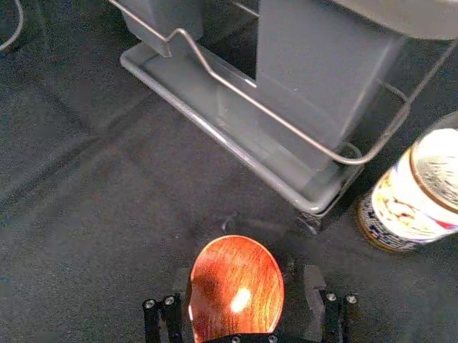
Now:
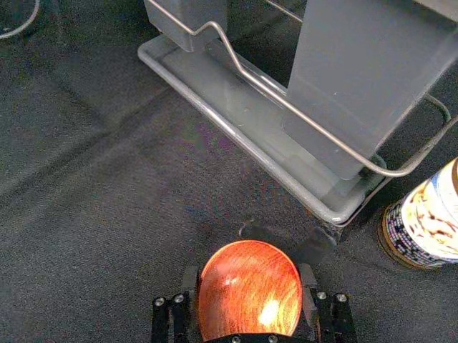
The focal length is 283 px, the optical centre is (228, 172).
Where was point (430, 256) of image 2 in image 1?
[400, 239]
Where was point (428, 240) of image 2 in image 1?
[395, 223]
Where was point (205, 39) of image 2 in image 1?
[178, 45]
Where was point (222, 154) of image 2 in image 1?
[204, 153]
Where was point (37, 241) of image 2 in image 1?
[32, 246]
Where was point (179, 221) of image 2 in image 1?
[166, 219]
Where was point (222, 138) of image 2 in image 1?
[205, 138]
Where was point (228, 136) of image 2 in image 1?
[210, 135]
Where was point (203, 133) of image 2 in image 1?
[186, 135]
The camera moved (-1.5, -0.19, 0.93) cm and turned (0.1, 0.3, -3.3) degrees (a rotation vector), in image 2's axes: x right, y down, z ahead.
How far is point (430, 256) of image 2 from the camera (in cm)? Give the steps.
Same point in image 1: (400, 239)
Lens distortion: small
Without the rotation = (400, 239) rotated by (-0.1, -0.3, 3.3) degrees = (394, 249)
Shift in x = 394 - 430 = -36 px
Pixels from centre = 394 - 228 = 166 px
Depth = (focal length * move right - pixels from centre * move ahead) / shift = (283 * (-1.5) - 166 * 0.93) / (-36) = (-424.5 - 154.38) / (-36) = -578.88 / (-36) = 16.1 cm
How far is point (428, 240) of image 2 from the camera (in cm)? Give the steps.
Same point in image 1: (395, 223)
Lens distortion: small
Without the rotation = (395, 223) rotated by (-0.1, -0.3, 3.3) degrees = (390, 233)
Shift in x = 390 - 428 = -38 px
Pixels from centre = 390 - 228 = 162 px
Depth = (focal length * move right - pixels from centre * move ahead) / shift = (283 * (-1.5) - 162 * 0.93) / (-38) = (-424.5 - 150.66) / (-38) = -575.16 / (-38) = 15.1 cm
